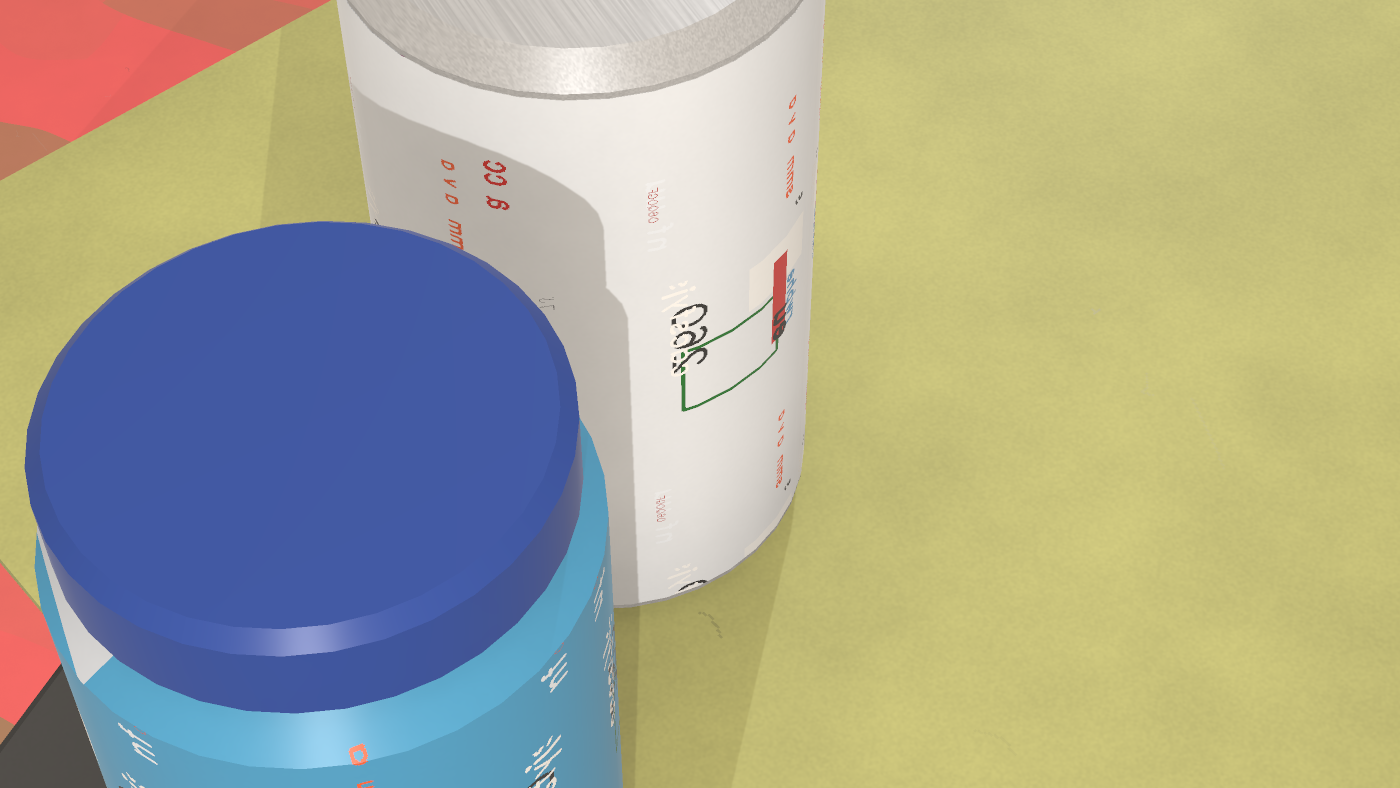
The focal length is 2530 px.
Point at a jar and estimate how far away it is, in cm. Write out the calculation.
Pixel: (326, 524)
Endpoints: (37, 527), (606, 497)
Size in pixels = sqrt((606 - 37)^2 + (527 - 497)^2) = 570 px
Real size ≈ 6.4 cm
Distance from the camera = focal length * real size / size in pixels = 2530 * 6.4 / 570 = 28.4 cm
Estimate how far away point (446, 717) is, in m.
0.273
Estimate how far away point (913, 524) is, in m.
0.419
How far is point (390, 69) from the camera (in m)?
0.325
